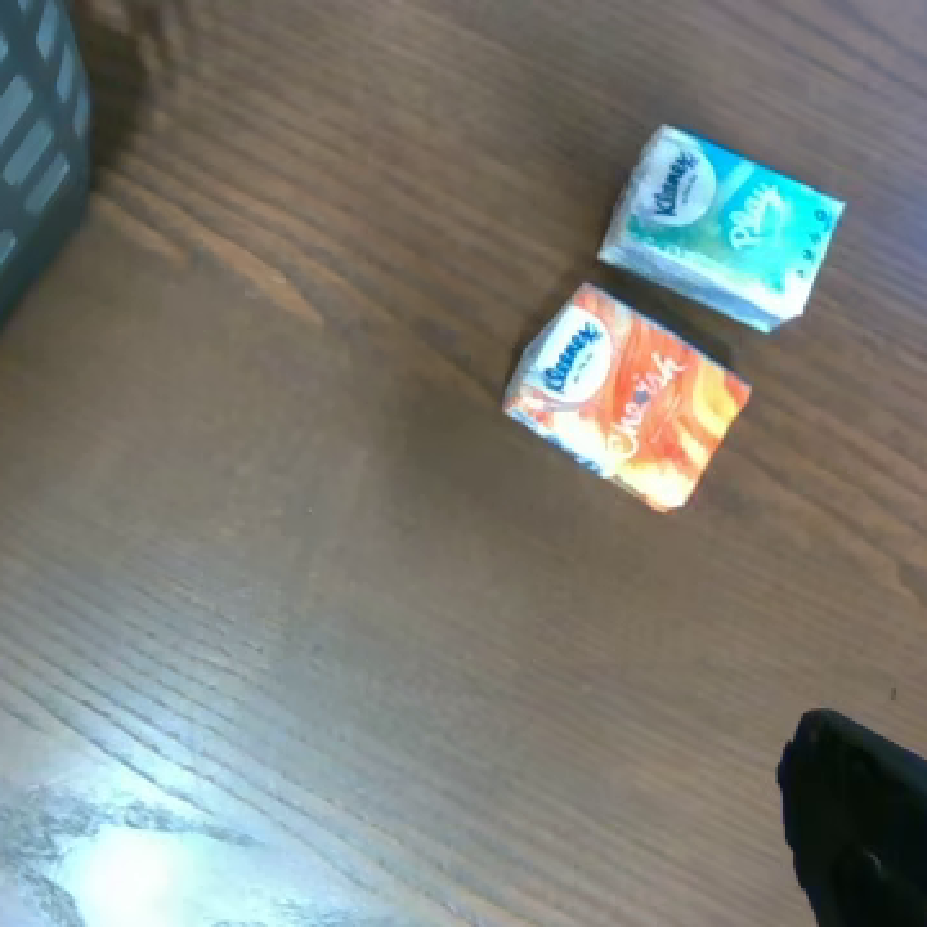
how far left-right is the orange pack at (616,395) relative to the hand
(A) 87 millimeters right (B) 87 millimeters left
(A) 87 millimeters right

Sideways adjustment for the teal pack at (719,230)?
(A) 127 millimeters right (B) 127 millimeters left
(A) 127 millimeters right

Is the orange pack at (616,395) beyond where the jaws end up after a 400 millimeters advance along their pointing direction?
(A) No (B) Yes
(A) No

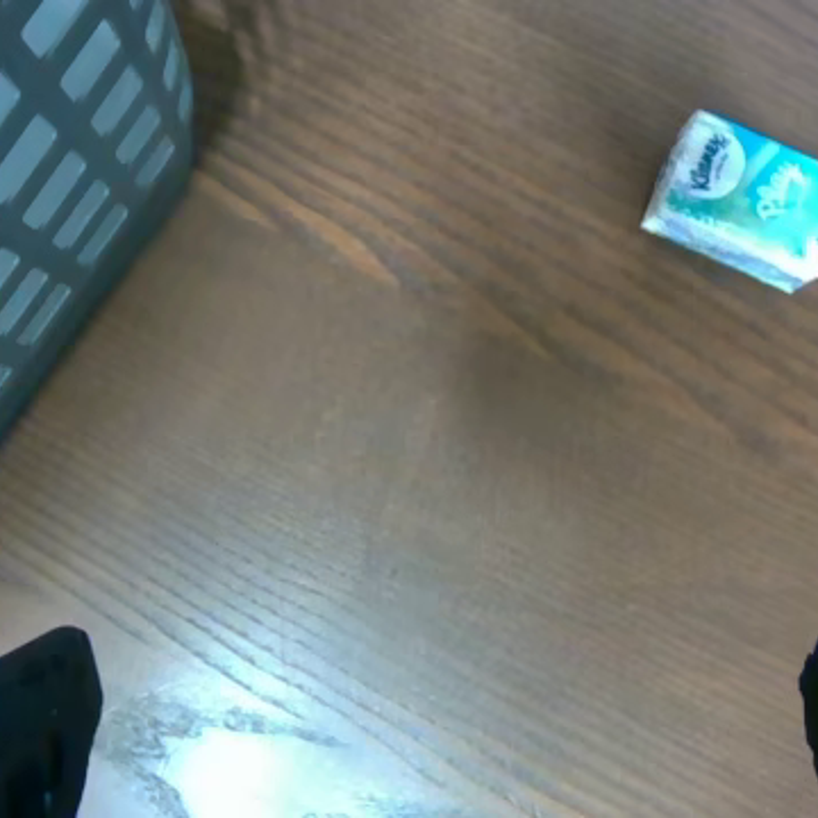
how far left-right is the teal pack relative to the hand
(A) 127 millimeters left (B) 127 millimeters right
(B) 127 millimeters right

Is the teal pack beyond where the jaws end up after a 100 millimeters advance along their pointing direction?
(A) No (B) Yes
(B) Yes

